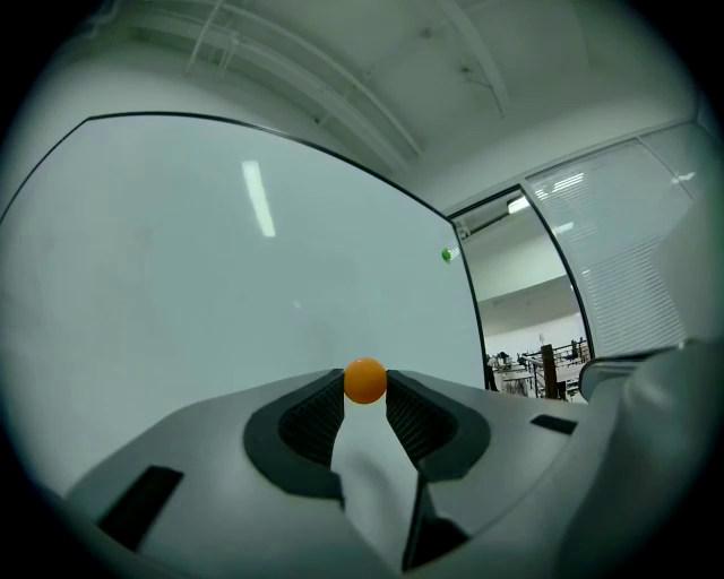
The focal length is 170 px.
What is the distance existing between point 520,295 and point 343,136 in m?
3.81

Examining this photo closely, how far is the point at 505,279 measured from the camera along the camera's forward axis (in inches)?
95.81

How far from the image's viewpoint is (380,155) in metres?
1.60

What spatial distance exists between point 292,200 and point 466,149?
1.93 meters

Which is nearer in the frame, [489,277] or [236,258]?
[236,258]

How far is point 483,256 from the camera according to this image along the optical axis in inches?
108.05

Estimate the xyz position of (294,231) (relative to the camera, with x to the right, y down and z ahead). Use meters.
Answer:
(-0.088, -0.071, 0.198)

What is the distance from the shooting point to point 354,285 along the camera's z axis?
0.716ft

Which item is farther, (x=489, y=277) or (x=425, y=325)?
(x=489, y=277)

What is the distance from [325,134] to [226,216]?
200.2 cm

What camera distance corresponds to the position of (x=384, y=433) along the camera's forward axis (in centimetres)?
16.6

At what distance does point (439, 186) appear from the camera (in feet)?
4.57

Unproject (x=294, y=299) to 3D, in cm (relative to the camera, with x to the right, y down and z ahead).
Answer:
(-7.5, 1.2, 17.3)

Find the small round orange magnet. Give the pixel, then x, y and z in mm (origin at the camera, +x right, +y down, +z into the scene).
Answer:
[365,382], at (0, 65, 107)

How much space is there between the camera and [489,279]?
2.62 m

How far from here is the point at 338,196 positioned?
0.26m

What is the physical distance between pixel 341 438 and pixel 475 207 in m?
1.60

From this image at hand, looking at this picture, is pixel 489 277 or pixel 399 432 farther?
pixel 489 277

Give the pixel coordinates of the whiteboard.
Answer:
(148, 304)
